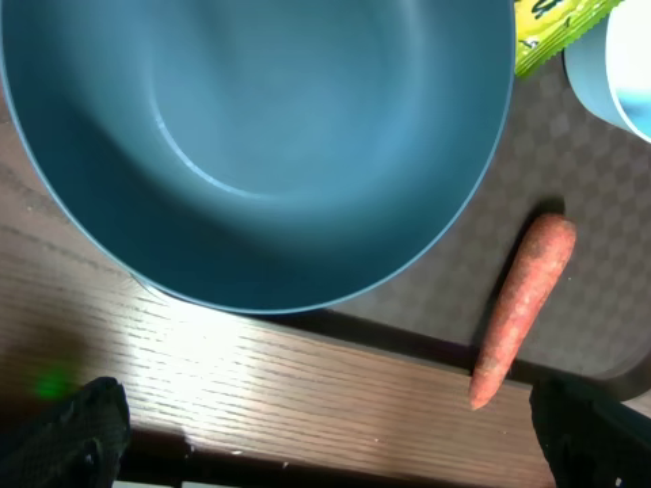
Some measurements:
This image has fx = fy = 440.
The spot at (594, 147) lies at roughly 27.2 centimetres from the camera.
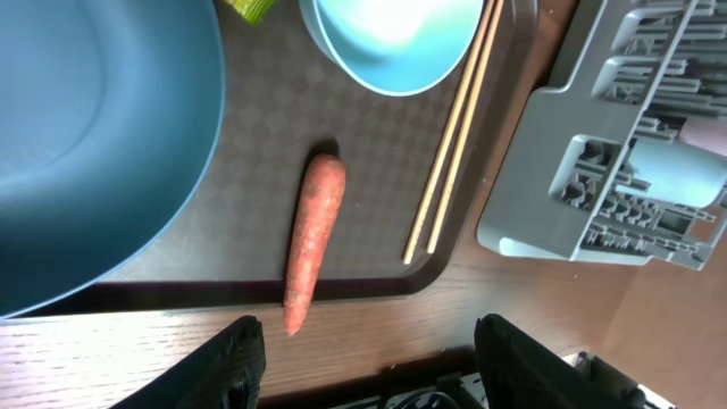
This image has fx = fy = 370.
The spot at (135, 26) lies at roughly 17.1 centimetres from the camera.
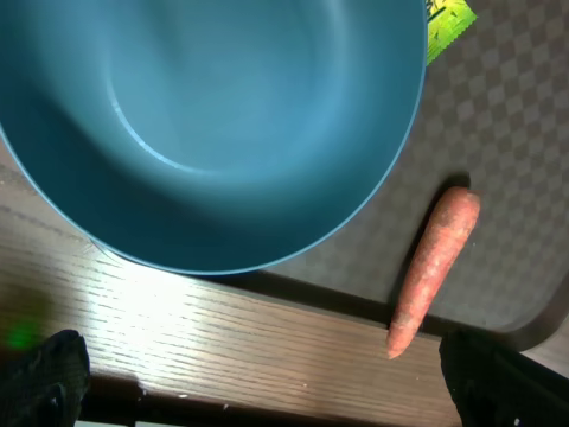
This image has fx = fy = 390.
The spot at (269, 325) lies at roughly 29.4 centimetres from the camera.
